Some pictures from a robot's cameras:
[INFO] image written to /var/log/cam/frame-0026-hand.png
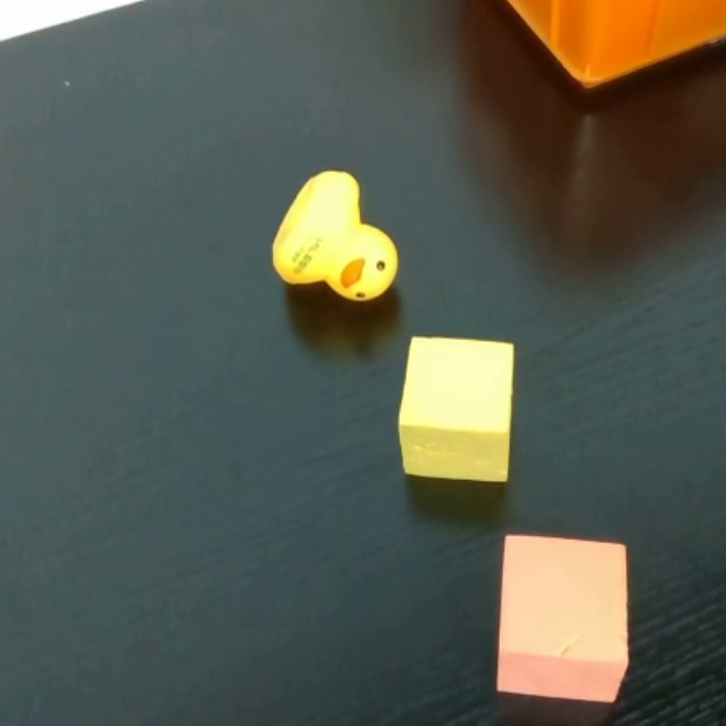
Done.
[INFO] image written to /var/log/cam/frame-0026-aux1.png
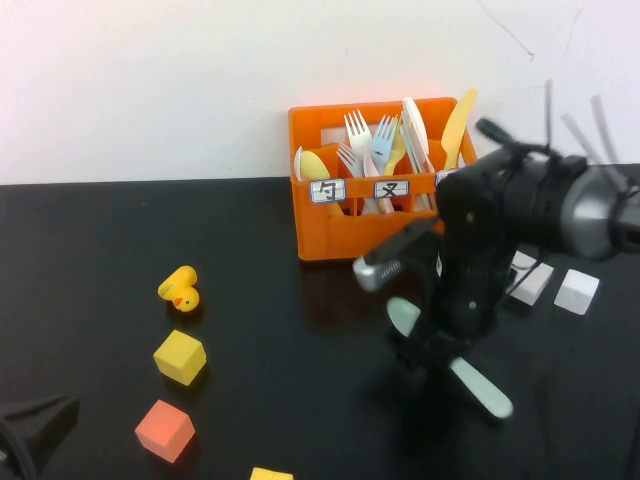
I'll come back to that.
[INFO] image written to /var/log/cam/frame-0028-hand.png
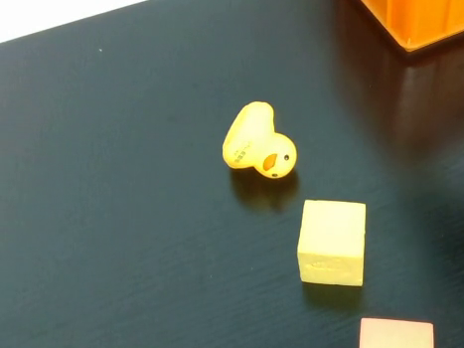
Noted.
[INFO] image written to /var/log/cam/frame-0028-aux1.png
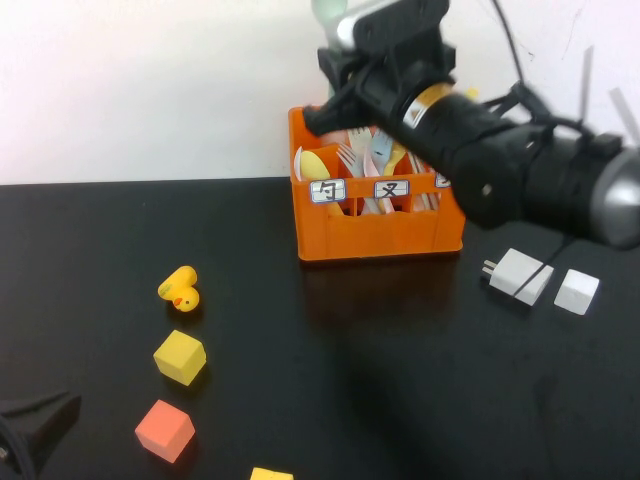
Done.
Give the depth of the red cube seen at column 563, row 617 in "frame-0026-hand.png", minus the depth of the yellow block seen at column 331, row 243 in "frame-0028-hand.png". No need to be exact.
-2 inches
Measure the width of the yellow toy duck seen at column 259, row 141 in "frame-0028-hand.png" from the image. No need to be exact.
2 inches
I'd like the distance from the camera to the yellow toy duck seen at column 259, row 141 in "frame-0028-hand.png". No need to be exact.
16 inches
